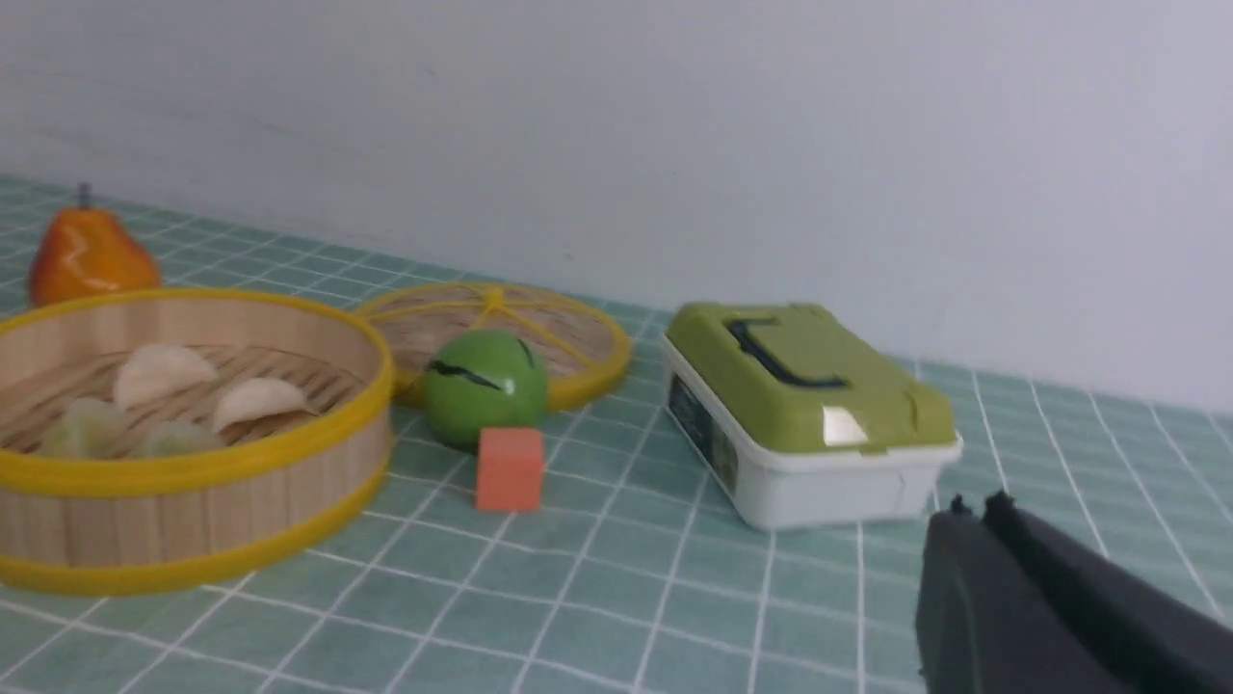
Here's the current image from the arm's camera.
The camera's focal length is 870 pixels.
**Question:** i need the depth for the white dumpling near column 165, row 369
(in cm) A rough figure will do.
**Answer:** Approximately 50 cm

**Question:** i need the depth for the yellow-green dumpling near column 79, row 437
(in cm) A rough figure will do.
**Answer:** Approximately 42 cm

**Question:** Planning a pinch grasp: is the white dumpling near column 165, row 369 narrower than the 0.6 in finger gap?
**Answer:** No

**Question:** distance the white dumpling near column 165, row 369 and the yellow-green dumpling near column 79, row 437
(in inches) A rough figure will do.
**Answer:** Approximately 3 in

